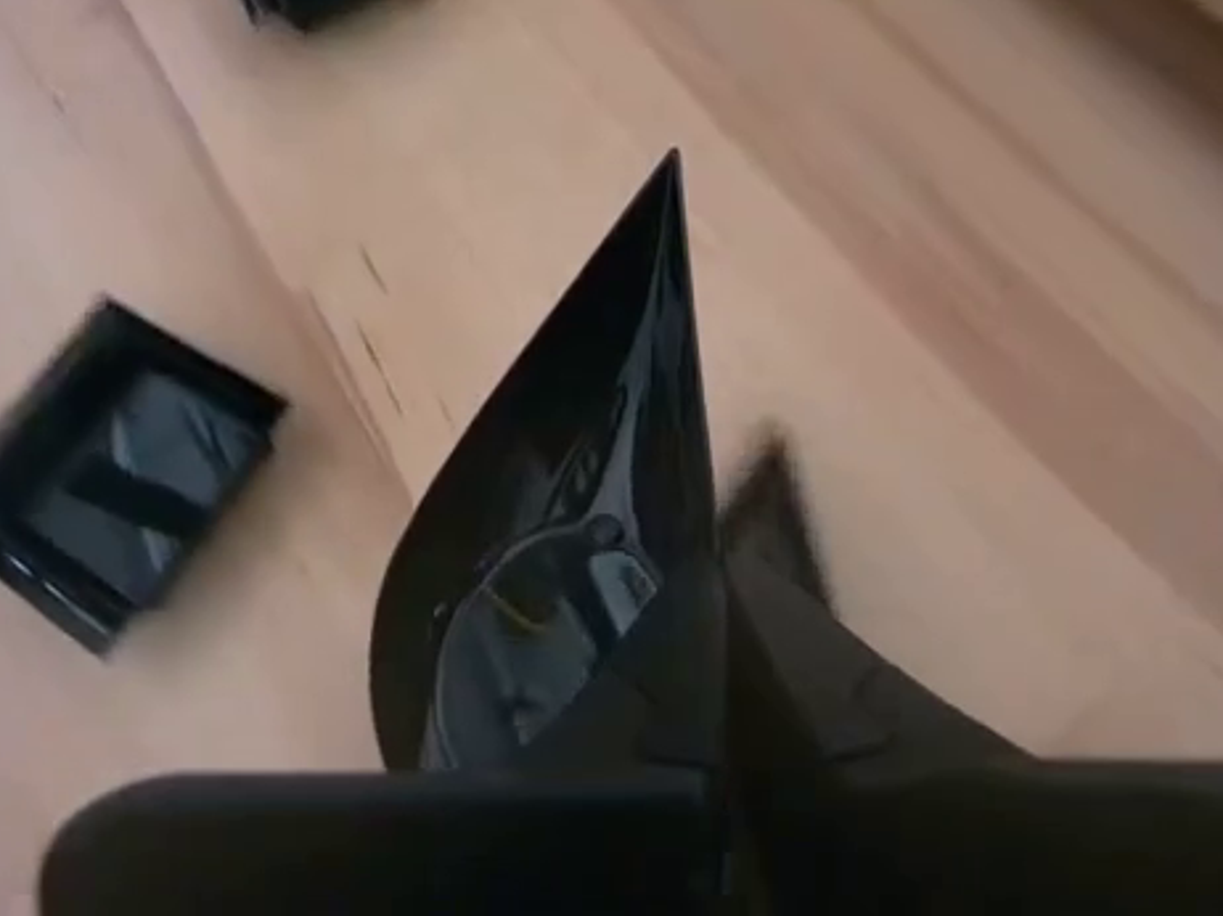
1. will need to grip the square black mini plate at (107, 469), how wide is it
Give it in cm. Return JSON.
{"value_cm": 6.2}
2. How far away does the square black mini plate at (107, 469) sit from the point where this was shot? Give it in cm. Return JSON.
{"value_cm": 19.5}
